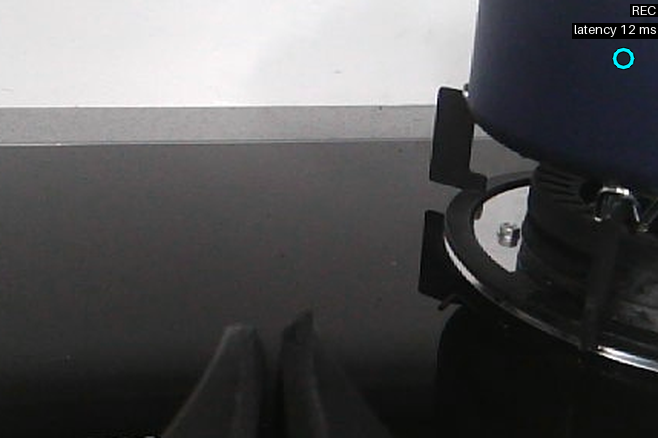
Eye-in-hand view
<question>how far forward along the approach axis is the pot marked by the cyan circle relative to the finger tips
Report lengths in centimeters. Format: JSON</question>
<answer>{"answer_cm": 14.2}</answer>
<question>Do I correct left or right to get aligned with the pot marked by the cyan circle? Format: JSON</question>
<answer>{"answer": "right"}</answer>
